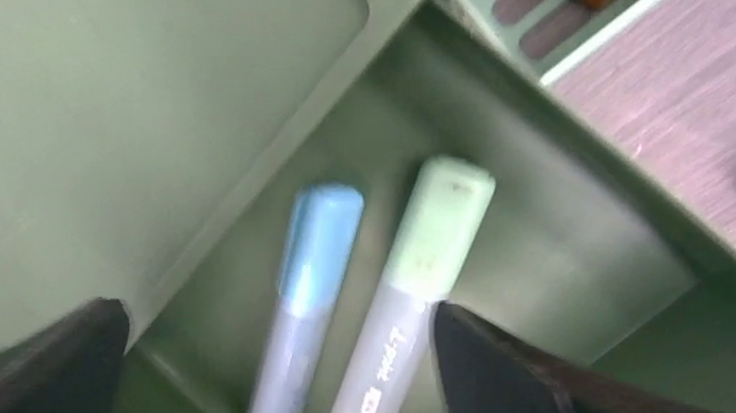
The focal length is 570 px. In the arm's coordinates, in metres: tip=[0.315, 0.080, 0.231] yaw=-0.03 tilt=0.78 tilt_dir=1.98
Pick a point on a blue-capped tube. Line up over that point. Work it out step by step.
Blue-capped tube: at (327, 209)
Spot straight below the gripper: (340, 271)
Error right in the image ≈ -0.003 m
Error up in the image ≈ 0.023 m
Image right, in the arm's axes = (cos(yaw), sin(yaw)) = (cos(-0.03), sin(-0.03)) = (1.000, -0.030)
Image up, in the arm's axes = (-sin(yaw), cos(yaw)) = (0.030, 1.000)
Move = error right × image right + error up × image up = -0.003 × (1.000, -0.030) + 0.023 × (0.030, 1.000) = (-0.002, 0.023) m
New position = tip + move = (0.315, 0.080) + (-0.002, 0.023) = (0.313, 0.103) m
Length of the move = √((-0.002)² + 0.023²) = 0.023 m
Already lined up (within 0.02 m)? 0.023 ≥ 0.02, so no
